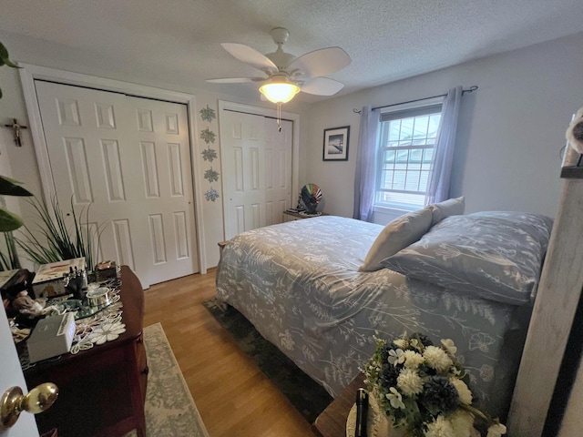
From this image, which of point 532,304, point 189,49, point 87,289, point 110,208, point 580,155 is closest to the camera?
point 580,155

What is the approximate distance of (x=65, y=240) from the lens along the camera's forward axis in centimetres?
145

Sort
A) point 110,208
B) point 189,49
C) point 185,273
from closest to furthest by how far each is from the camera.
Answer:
1. point 189,49
2. point 110,208
3. point 185,273

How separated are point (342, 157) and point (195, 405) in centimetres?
318

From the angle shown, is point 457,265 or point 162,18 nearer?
point 457,265

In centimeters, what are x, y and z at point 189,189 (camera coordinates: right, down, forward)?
(-128, -36, 290)

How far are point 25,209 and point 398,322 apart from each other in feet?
9.83

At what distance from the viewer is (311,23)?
64.2 inches

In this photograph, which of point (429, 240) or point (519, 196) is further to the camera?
point (519, 196)

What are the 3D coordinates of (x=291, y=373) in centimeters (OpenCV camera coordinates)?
(0, 108, 161)

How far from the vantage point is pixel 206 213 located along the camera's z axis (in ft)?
10.0

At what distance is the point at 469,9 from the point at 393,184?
1.78 m

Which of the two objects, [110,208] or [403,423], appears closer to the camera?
[403,423]

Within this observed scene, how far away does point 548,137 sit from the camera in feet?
6.23

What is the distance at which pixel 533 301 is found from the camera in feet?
2.69

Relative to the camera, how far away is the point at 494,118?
2.15m

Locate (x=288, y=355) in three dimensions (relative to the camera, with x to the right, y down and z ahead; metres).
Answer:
(-0.02, 0.94, 1.59)

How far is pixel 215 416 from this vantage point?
4.37 ft

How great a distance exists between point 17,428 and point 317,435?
77cm

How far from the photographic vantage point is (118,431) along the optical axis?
1.00 m

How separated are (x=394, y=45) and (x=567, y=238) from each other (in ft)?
6.64

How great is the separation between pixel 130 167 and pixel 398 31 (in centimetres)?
276

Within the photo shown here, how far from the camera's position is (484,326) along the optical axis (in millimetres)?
836
